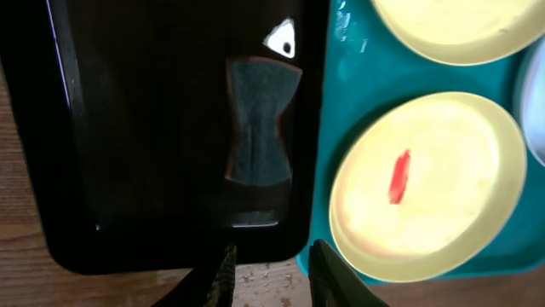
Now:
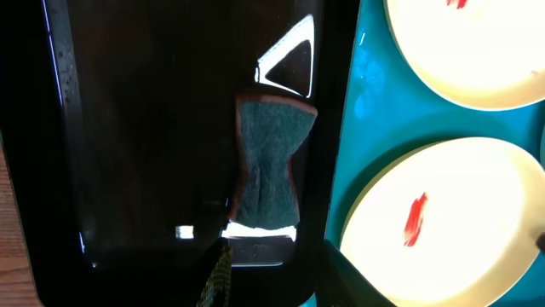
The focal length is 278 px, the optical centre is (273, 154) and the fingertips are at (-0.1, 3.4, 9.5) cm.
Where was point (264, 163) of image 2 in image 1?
[254, 120]
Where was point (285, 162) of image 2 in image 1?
[274, 119]
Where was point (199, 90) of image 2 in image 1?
[192, 54]
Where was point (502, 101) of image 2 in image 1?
[475, 57]
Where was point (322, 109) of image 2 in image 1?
[306, 69]
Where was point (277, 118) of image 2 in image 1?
[264, 75]
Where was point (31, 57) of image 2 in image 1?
[32, 29]
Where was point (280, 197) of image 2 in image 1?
[271, 153]
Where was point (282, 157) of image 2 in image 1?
[271, 113]
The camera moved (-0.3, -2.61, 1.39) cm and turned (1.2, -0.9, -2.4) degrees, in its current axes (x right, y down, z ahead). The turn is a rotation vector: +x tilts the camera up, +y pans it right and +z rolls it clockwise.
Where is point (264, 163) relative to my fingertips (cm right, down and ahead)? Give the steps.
Match in image 1: (254, 120)
Lens distortion: small
With the camera's turn undone = (254, 120) rotated by (-1.2, 0.9, 2.4) degrees = (260, 125)
Shift in y = 125 - 163 = -38 px
Pixels from centre = 125 - 154 = -29 px
Depth = (focal length × move down - pixels from centre × move ahead) / shift = (278 × (-2.61) - (-29) × 1.39) / (-38) = (-725.58 - (-40.31)) / (-38) = -685.27 / (-38) = 18.0 cm
Right of the camera = (x - centre x) × depth / focal length = (264 - 273) × 18.0 / 278 = -0.6 cm
Down from the camera = (y - centre y) × depth / focal length = (163 - 154) × 18.0 / 278 = 0.6 cm
From the fingertips = (right, down, depth) - fingertips = (-0.6, 0.6, 18.0) - (-0.1, 3.4, 9.5) = (-0.5, -2.8, 8.5) cm
Is that point where the fingertips would close? no
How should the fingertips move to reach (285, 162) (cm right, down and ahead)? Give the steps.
Match in image 1: (274, 119)
Lens distortion: small
With the camera's turn undone = (274, 119) rotated by (-1.2, 0.9, 2.4) degrees = (280, 125)
Shift in y = 125 - 162 = -37 px
Pixels from centre = 125 - 154 = -29 px
Depth = (focal length × move down - pixels from centre × move ahead) / shift = (278 × (-2.61) - (-29) × 1.39) / (-37) = (-725.58 - (-40.31)) / (-37) = -685.27 / (-37) = 18.5 cm
Right of the camera = (x - centre x) × depth / focal length = (285 - 273) × 18.5 / 278 = 0.8 cm
Down from the camera = (y - centre y) × depth / focal length = (162 - 154) × 18.5 / 278 = 0.5 cm
From the fingertips = (right, down, depth) - fingertips = (0.8, 0.5, 18.5) - (-0.1, 3.4, 9.5) = (0.9, -2.9, 9.0) cm
Is that point where the fingertips would close? no
